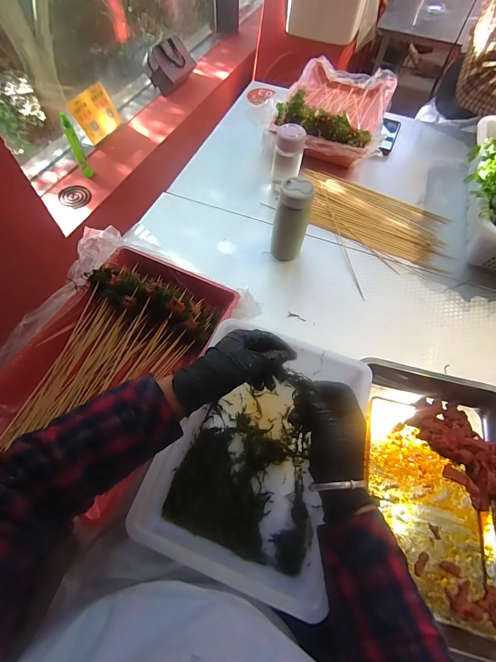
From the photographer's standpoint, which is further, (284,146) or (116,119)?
(116,119)

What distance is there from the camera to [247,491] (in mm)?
439

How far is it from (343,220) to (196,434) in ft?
1.86

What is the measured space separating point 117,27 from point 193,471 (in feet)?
7.11

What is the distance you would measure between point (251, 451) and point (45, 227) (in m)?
0.80

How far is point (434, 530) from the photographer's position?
444 millimetres

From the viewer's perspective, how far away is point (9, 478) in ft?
0.84

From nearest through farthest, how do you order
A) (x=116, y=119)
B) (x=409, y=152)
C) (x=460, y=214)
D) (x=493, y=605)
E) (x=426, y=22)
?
1. (x=493, y=605)
2. (x=460, y=214)
3. (x=409, y=152)
4. (x=116, y=119)
5. (x=426, y=22)

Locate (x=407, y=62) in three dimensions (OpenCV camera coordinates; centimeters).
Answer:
(108.3, -182.3, 210.3)

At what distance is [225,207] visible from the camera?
74.3 cm

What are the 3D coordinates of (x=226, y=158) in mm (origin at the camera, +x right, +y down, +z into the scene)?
(-56, -452, 814)

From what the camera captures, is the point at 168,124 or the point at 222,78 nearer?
the point at 168,124

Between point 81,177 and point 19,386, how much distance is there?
95.0cm

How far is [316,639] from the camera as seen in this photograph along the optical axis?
31.5 centimetres

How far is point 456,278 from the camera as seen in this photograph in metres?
0.66

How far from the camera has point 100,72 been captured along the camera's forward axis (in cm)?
120.6

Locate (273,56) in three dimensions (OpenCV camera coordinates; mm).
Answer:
(115, -1257, 1418)

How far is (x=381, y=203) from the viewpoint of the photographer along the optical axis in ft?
2.51

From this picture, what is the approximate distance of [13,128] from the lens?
2012 millimetres

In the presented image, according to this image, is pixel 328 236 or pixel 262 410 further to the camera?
pixel 328 236

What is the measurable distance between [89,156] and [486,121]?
1.24 metres

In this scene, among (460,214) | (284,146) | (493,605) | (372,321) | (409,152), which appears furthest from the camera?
(409,152)

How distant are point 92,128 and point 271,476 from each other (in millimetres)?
1368
